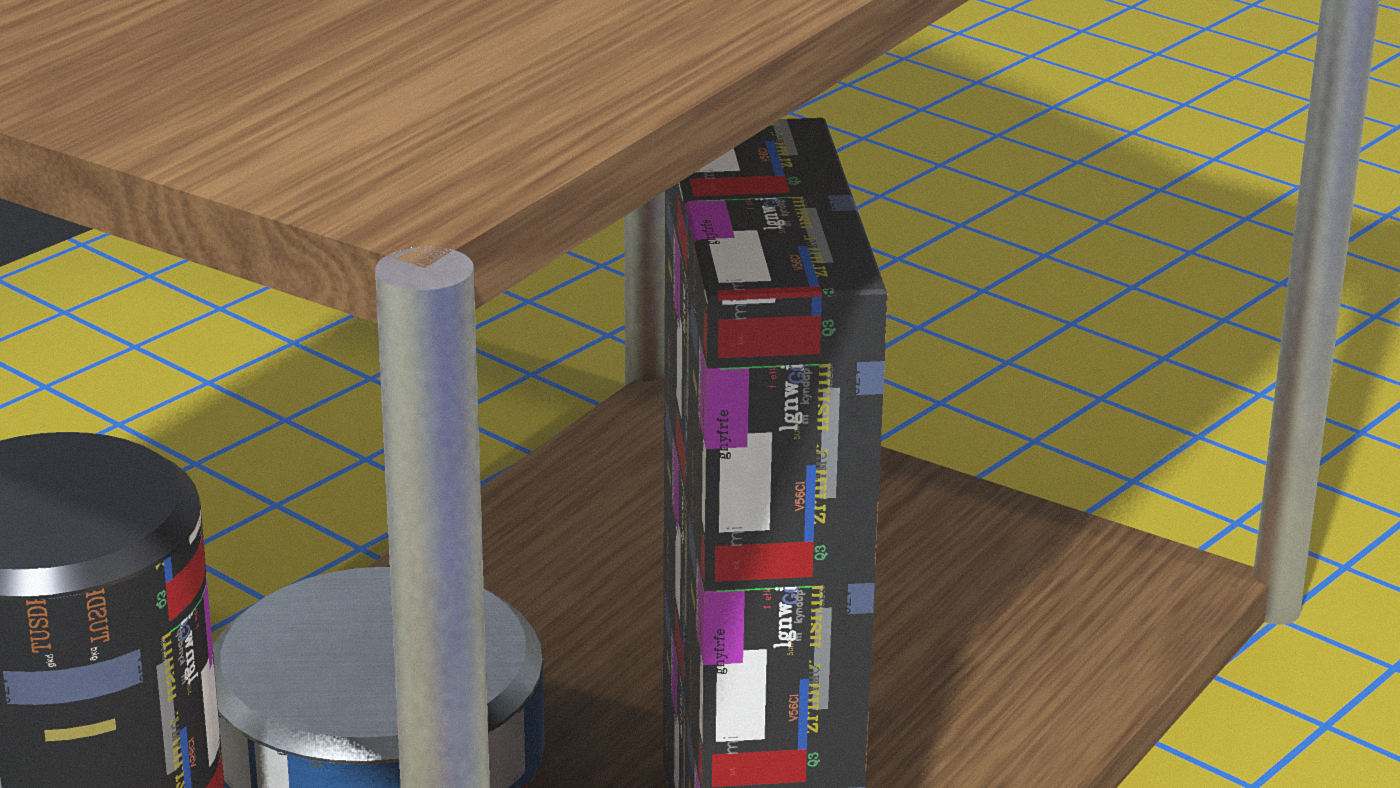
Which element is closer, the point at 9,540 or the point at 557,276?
the point at 9,540

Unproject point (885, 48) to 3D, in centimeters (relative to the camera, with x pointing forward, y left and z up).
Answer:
(54.4, -3.4, 6.4)

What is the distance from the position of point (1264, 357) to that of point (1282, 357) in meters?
0.181

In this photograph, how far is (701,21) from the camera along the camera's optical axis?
0.525 meters

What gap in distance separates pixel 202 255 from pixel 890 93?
736mm

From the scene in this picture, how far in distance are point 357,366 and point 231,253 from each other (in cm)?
51.4

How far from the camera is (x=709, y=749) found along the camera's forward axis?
0.649 metres

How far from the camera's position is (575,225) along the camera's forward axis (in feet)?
1.542

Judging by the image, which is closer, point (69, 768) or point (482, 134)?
point (482, 134)

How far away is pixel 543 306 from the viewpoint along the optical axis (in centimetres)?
101.1

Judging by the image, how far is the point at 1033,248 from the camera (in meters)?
1.054

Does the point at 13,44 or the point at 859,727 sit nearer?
the point at 13,44

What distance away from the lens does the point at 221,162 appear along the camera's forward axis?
1.541ft

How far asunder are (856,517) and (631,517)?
24.9 cm

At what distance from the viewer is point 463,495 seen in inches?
17.74

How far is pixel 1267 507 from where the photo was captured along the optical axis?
827 millimetres

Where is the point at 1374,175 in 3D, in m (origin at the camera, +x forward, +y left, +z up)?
(1.112, -0.256, 0.083)
